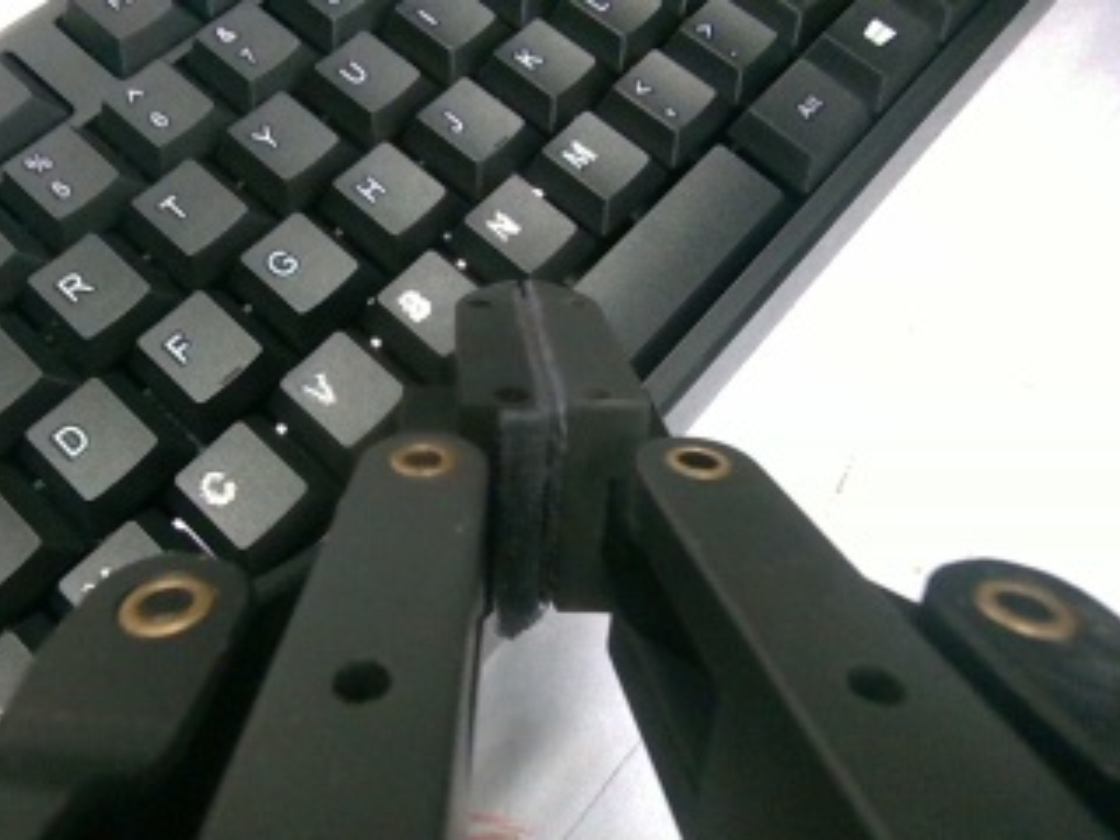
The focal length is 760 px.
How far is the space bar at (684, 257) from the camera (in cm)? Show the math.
Physical size ≈ 1.5 cm
Endpoints: (642, 220), (716, 285)
Size in pixels = √((716 − 642)² + (285 − 220)²) = 98 px
Depth = focal length × physical size ÷ size in pixels = 760 × 1.5 ÷ 98 = 11.6 cm
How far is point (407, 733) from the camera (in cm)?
4.5
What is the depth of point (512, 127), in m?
0.123
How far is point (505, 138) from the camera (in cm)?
12.2
